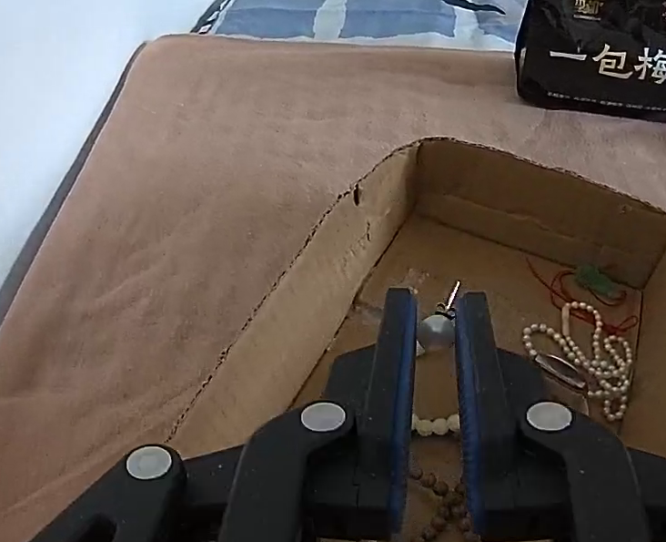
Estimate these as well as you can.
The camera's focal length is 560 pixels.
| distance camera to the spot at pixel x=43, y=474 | 24.7 centimetres |
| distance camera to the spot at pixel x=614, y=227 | 28.7 centimetres |
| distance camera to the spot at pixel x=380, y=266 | 32.3 centimetres |
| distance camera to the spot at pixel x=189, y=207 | 36.9 centimetres |
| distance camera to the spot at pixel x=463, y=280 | 31.4 centimetres |
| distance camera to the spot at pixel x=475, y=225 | 33.5 centimetres |
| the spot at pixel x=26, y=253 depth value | 35.8 centimetres |
